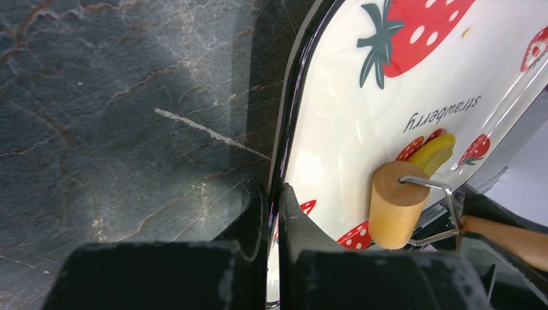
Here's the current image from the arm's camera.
Input: is the tan wooden roller at column 524, row 242 more right than the gripper fingers
Output: yes
